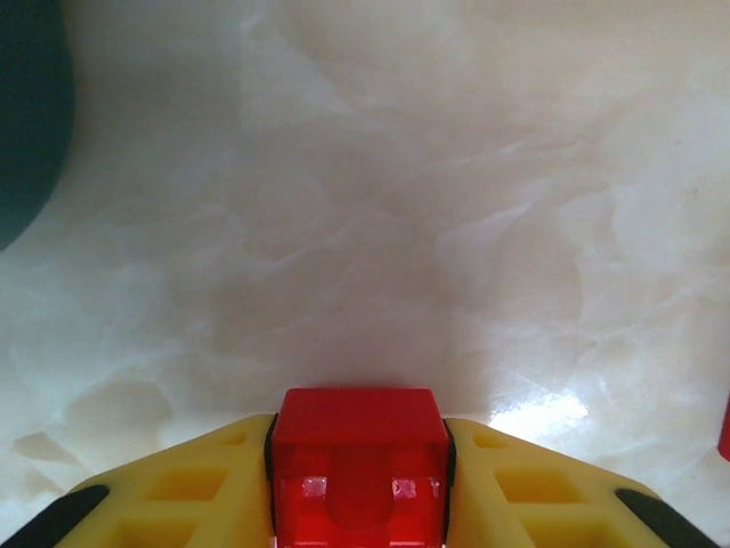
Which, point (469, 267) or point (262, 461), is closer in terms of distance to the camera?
point (262, 461)

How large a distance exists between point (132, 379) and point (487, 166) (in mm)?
91

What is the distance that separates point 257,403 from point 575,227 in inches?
3.15

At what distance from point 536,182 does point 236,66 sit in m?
0.065

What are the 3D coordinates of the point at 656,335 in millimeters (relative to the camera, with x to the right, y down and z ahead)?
(67, 13, 99)

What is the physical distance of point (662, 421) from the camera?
0.104 metres

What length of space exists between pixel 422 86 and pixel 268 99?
3.1 centimetres

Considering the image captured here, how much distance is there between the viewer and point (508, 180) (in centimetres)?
9.2

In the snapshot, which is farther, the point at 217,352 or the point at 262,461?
the point at 217,352

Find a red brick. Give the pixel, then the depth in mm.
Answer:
(359, 458), 79 mm

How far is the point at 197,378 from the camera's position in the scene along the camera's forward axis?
10.2 cm

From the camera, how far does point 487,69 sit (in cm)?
8.8

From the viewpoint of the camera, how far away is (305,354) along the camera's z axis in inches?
3.96

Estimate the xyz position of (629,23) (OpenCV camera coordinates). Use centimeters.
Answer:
(5.2, -4.9, 8.6)

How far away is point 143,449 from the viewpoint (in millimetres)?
106

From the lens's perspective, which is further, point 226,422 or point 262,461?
point 226,422

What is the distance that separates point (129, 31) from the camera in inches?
3.41

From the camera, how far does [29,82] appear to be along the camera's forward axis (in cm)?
6.8
